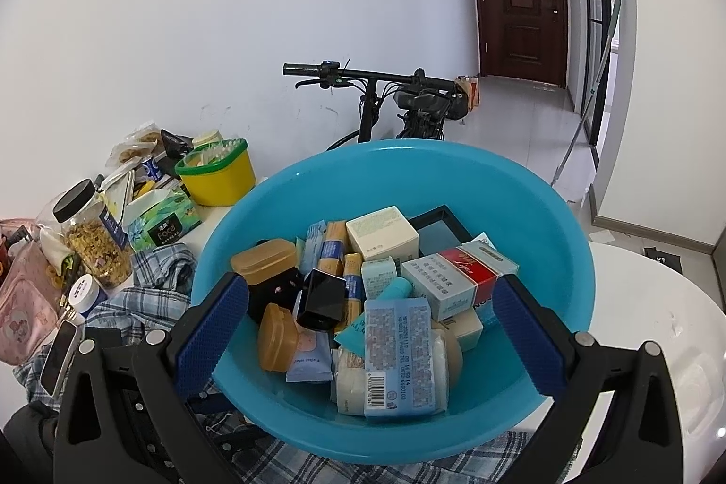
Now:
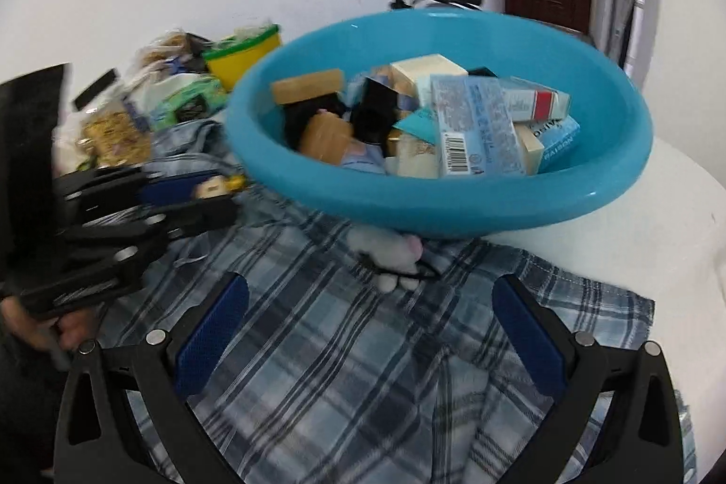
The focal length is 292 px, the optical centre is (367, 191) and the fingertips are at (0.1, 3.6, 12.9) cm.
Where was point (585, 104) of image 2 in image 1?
[534, 251]
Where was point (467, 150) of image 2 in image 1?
[386, 387]
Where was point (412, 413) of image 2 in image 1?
out of view
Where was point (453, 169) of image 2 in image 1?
[372, 405]
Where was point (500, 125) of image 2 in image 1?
[420, 362]
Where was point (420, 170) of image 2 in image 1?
[354, 382]
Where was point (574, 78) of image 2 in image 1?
[526, 223]
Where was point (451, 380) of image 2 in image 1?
out of view
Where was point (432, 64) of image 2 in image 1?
[386, 224]
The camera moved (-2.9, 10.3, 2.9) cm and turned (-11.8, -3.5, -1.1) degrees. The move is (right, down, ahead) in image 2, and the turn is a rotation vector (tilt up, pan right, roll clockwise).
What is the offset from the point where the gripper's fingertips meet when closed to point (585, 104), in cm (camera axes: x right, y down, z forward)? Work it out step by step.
Match in image 1: (534, 251)
Lens distortion: too large to triangulate
Depth by eye ≈ 20.2 cm
Right of the camera ≈ 19.9 cm
Down from the camera ≈ -8.0 cm
From the fingertips = (right, down, depth) - fingertips = (19.9, -8.0, 20.2) - (0.1, 3.6, 12.9) = (19.8, -11.6, 7.3) cm
If I closed now, would that point be between the fingertips? no
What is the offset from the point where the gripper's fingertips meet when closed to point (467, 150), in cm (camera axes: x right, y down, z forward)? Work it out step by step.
Match in image 1: (386, 387)
Lens distortion: too large to triangulate
Depth by eye ≈ 13.2 cm
Right of the camera ≈ 4.8 cm
Down from the camera ≈ -2.0 cm
From the fingertips = (right, down, depth) - fingertips = (4.8, -2.0, 13.2) - (0.1, 3.6, 12.9) = (4.7, -5.6, 0.3) cm
If I closed now, would that point be between the fingertips? no
